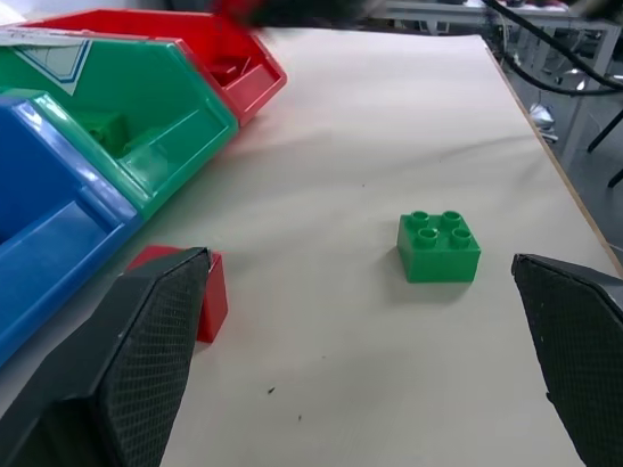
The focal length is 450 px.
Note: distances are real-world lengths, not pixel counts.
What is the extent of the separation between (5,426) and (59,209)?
0.139 m

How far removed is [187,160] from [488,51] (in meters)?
0.545

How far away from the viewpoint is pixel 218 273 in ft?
0.590

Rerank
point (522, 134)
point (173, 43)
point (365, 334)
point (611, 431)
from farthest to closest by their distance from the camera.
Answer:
1. point (522, 134)
2. point (173, 43)
3. point (365, 334)
4. point (611, 431)

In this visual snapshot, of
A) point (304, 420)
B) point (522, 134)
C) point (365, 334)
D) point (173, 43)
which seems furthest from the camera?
point (522, 134)

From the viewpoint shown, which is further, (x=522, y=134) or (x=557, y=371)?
(x=522, y=134)

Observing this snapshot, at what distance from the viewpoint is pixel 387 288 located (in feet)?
0.688

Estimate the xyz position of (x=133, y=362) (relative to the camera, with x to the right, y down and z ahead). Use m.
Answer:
(-0.025, 0.018, 0.064)

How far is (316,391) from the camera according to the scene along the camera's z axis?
0.163 metres

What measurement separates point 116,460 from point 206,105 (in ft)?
0.840

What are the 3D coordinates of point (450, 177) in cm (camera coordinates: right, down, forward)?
(9.5, -3.9, 30.5)

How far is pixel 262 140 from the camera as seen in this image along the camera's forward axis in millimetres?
355

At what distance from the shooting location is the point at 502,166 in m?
0.316

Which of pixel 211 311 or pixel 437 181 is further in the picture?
pixel 437 181

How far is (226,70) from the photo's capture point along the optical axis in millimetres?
346

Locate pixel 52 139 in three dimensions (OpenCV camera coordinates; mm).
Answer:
(-104, -38, 185)

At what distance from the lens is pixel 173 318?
0.262 ft

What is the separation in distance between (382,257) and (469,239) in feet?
0.148

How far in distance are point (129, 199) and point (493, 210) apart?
202 millimetres

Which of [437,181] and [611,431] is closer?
[611,431]

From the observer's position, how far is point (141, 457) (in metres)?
0.067

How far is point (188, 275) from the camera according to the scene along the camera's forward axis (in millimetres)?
90

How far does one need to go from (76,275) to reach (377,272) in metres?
0.129
